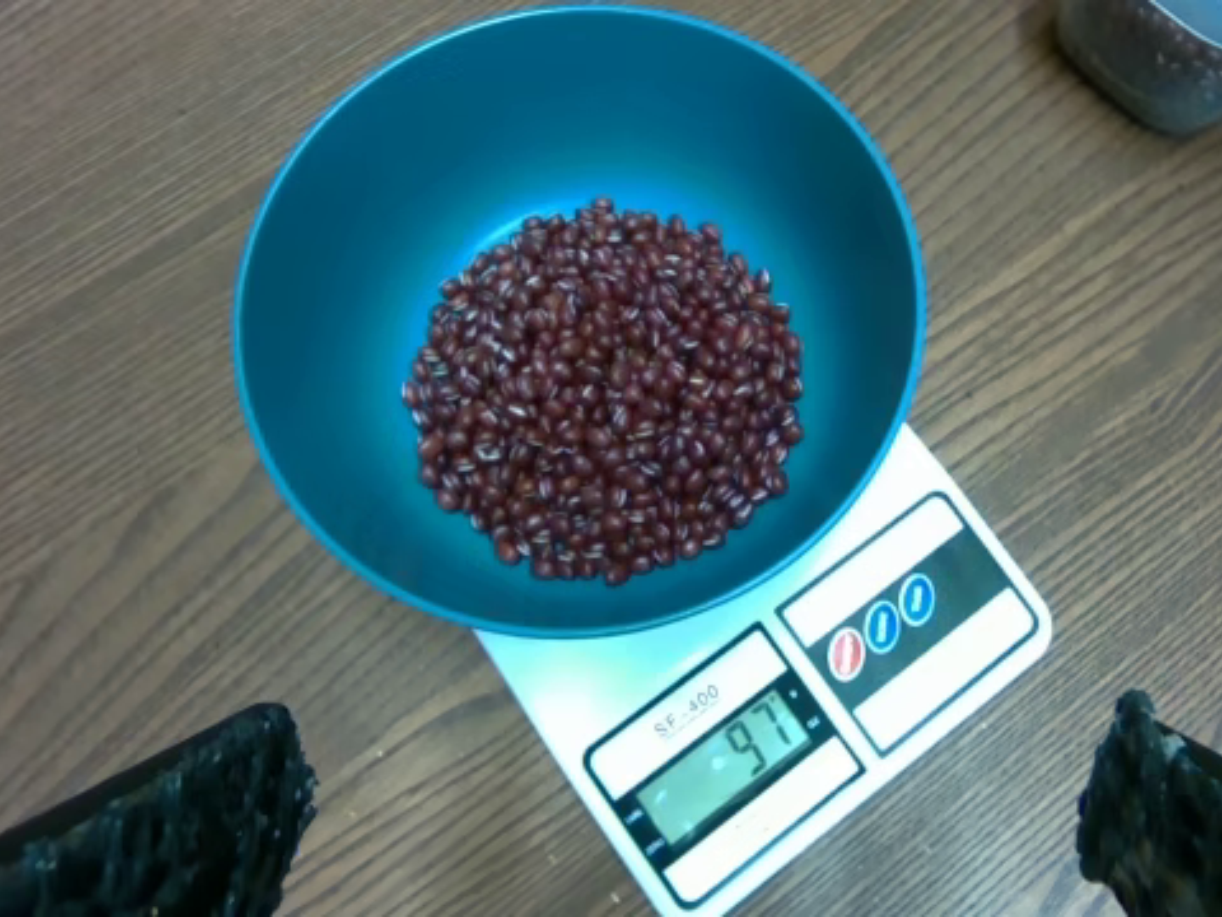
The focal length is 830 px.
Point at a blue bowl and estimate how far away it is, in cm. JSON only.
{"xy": [558, 105], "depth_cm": 24.7}
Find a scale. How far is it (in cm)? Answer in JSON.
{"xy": [726, 722], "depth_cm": 25.3}
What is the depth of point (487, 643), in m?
0.257
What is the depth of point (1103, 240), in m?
0.323
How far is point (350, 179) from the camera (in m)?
0.225
